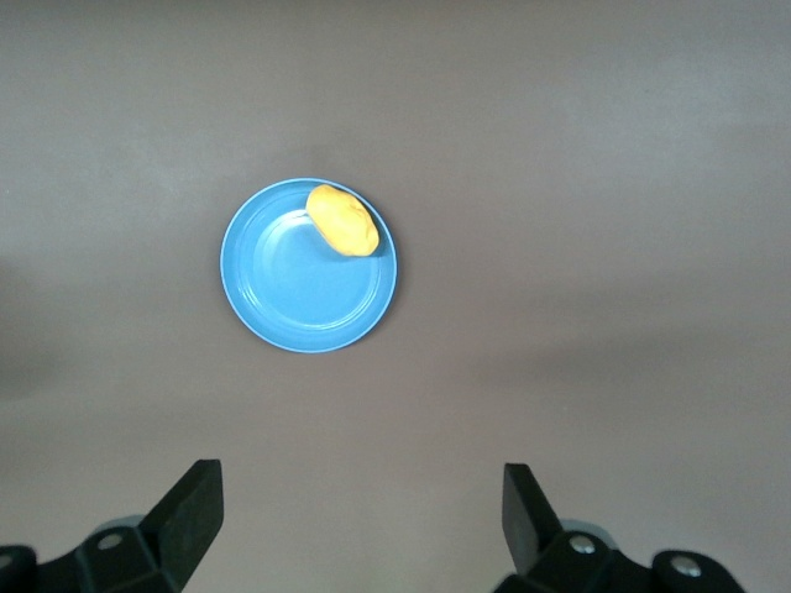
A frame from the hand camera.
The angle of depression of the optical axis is 81 deg.
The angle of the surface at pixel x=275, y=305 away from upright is 88 deg.
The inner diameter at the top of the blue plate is 7 inches.
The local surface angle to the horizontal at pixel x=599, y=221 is 0 deg.
